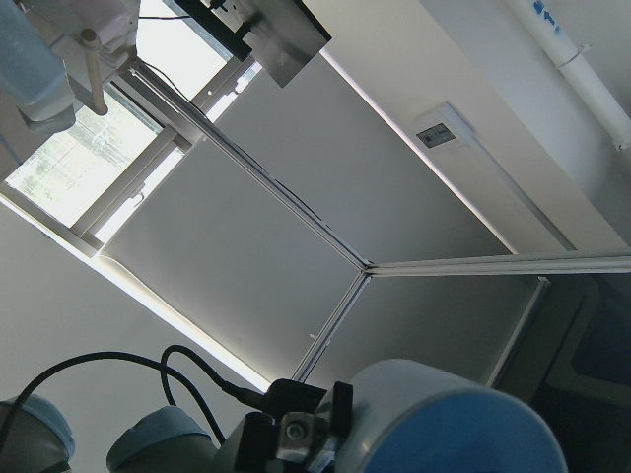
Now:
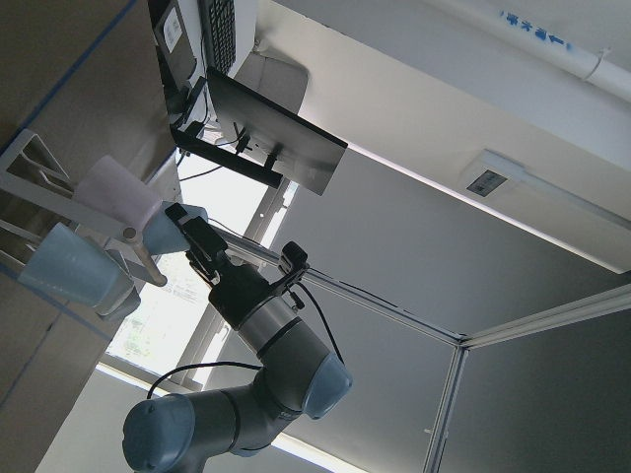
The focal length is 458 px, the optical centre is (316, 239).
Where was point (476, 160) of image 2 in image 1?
[435, 110]
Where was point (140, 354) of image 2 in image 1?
[42, 194]
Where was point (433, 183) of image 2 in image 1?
[387, 119]
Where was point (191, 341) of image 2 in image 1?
[101, 198]
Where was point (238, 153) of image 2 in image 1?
[211, 8]
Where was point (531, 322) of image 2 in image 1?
[436, 266]
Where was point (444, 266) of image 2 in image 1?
[370, 201]
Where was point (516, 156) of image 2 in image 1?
[471, 118]
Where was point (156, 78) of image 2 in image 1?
out of view
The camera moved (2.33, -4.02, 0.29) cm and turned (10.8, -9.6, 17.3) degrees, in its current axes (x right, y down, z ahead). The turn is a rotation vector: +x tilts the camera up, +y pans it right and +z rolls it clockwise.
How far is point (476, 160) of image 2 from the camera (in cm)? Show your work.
Match in image 1: (435, 110)
Lens distortion: small
Corrected for the turn = (435, 110) rotated by (-10.8, 9.6, -17.3) degrees = (481, 153)
Shift in y = 153 - 160 = -7 px, too small to triangulate
Depth ≈ 248.8 cm
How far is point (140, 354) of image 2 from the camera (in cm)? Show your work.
Match in image 1: (42, 194)
Lens distortion: small
Corrected for the turn = (42, 194) rotated by (-10.8, 9.6, -17.3) degrees = (145, 347)
Shift in y = 347 - 354 = -7 px, too small to triangulate
Depth ≈ 254.5 cm
